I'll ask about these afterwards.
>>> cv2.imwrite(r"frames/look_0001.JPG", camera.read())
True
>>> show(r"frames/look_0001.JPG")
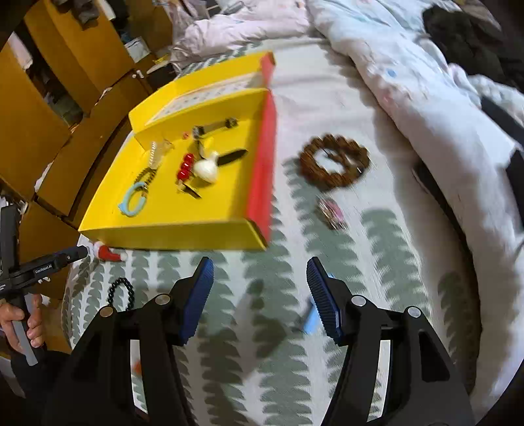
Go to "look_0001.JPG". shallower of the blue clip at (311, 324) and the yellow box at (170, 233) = The blue clip
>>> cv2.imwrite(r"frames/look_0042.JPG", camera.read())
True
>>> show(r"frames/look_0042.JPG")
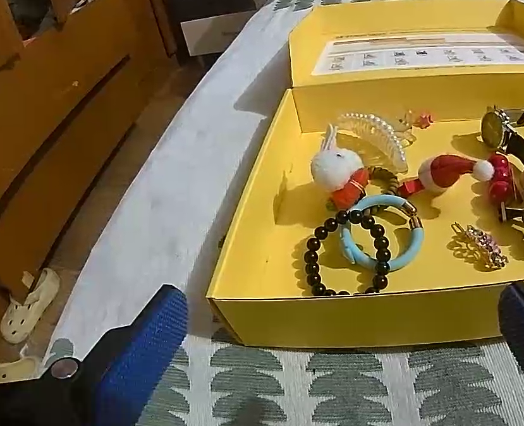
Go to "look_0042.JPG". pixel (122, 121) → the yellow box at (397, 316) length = 47.5 inches
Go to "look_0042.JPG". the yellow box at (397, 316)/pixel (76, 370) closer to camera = Pixel (76, 370)
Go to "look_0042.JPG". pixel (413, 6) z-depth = 20.2 inches
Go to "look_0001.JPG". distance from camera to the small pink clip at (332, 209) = 8.0 inches
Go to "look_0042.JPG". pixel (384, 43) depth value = 18.2 inches
